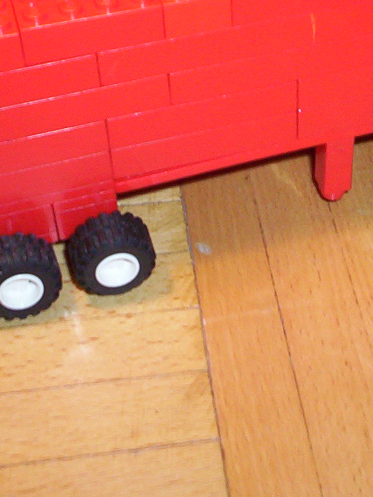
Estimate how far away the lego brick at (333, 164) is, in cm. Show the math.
Edge pixels: (335, 139), (331, 200)
Physical size ≈ 1.7 cm
Apparent size = √((335 − 331)² + (200 − 139)²) = 61 px
Focal length ≈ 1140 px
Depth = focal length × physical size / apparent size = 1140 × 1.7 / 61 = 31.8 cm
